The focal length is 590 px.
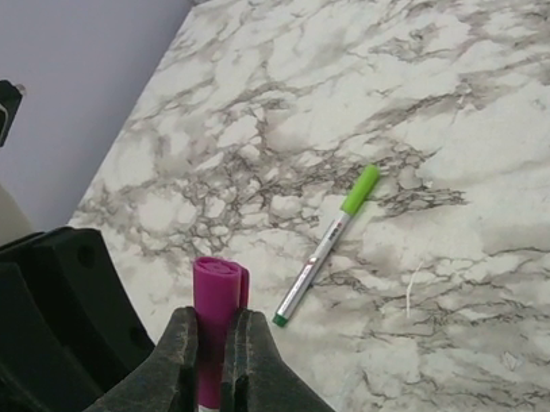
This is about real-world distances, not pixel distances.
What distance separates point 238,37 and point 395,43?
267mm

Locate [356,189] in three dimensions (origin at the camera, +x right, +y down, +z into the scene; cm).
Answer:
(6.1, -1.2, 45.2)

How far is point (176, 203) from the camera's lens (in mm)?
625

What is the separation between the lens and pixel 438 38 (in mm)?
509

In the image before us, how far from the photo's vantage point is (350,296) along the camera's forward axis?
0.414 m

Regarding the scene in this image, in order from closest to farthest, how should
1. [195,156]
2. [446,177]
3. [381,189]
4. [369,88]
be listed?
[446,177] < [381,189] < [369,88] < [195,156]

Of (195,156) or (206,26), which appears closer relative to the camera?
(195,156)

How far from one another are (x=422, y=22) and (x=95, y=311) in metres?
0.445

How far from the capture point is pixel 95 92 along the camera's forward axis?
843 mm

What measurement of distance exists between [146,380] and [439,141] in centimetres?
38.7

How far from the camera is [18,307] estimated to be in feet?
0.535

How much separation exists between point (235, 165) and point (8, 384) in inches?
17.78

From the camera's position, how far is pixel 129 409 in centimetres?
8.1

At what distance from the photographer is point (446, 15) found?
0.521 meters

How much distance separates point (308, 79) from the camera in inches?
23.60

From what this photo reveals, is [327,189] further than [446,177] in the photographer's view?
Yes

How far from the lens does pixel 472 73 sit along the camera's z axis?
0.463 metres

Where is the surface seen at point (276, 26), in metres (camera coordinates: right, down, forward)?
(0.000, -0.208, 0.700)

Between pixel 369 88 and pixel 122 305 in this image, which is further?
pixel 369 88

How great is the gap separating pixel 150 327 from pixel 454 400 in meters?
0.301

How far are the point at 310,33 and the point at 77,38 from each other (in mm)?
363

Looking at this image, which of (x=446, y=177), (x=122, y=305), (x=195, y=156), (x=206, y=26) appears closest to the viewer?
(x=122, y=305)

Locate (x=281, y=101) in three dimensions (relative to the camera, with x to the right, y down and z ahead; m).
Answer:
(0.006, -0.105, 0.605)
